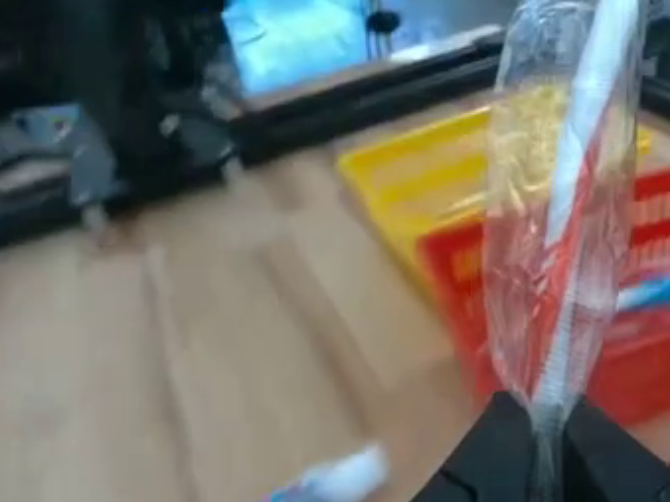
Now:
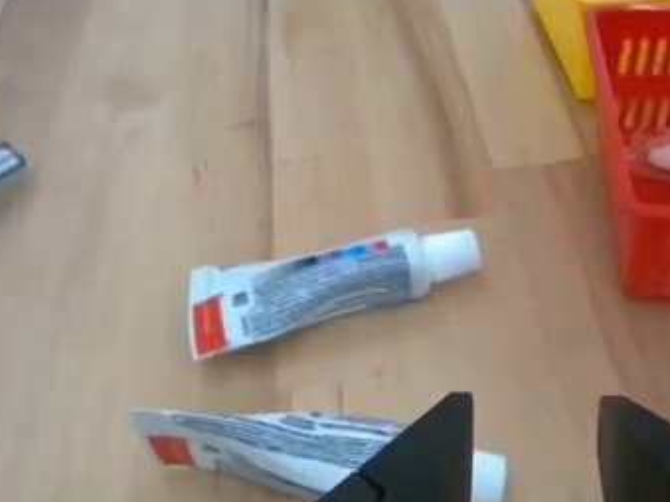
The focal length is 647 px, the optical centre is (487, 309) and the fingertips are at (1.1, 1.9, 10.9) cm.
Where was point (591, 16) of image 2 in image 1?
[421, 243]
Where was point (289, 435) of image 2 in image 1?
out of view
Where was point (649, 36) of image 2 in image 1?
[471, 245]
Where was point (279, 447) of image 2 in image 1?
out of view
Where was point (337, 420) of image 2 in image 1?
out of view
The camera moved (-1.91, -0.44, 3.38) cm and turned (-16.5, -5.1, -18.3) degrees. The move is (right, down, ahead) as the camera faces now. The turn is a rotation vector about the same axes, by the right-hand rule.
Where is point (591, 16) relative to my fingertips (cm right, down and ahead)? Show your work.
Match in image 1: (421, 243)
Lens distortion: small
Without the rotation = (421, 243) rotated by (16.5, 5.1, 18.3) degrees = (532, 37)
Shift in x = 532 − 591 = -59 px
Pixels from centre = 532 − 487 = 45 px
Depth = (focal length × move right − pixels from centre × move ahead) ÷ shift = (647 × (-1.91) − 45 × 3.38) ÷ (-59) = (-1235.77 − 152.1) ÷ (-59) = -1387.87 ÷ (-59) = 23.5 cm
Right of the camera = (x − centre x) × depth ÷ focal length = (591 − 487) × 23.5 ÷ 647 = 3.8 cm
Down from the camera = (y − centre y) × depth ÷ focal length = (16 − 309) × 23.5 ÷ 647 = -10.6 cm
Offset = (right, down, depth) − fingertips = (3.8, -10.6, 23.5) − (1.1, 1.9, 10.9) = (2.7, -12.5, 12.6) cm
Between the fingers? no
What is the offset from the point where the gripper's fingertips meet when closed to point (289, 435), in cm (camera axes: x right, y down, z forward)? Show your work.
Match in image 1: out of view, so can't triangulate
Estimated depth ≈ 17.4 cm
Right of the camera = (x − centre x) × depth ÷ focal length = (289 − 487) × 17.4 ÷ 647 = -5.3 cm
Down from the camera = (y − centre y) × depth ÷ focal length = (435 − 309) × 17.4 ÷ 647 = 3.4 cm
Offset = (right, down, depth) − fingertips = (-5.3, 3.4, 17.4) − (1.1, 1.9, 10.9) = (-6.4, 1.5, 6.5) cm
Between the fingers? no
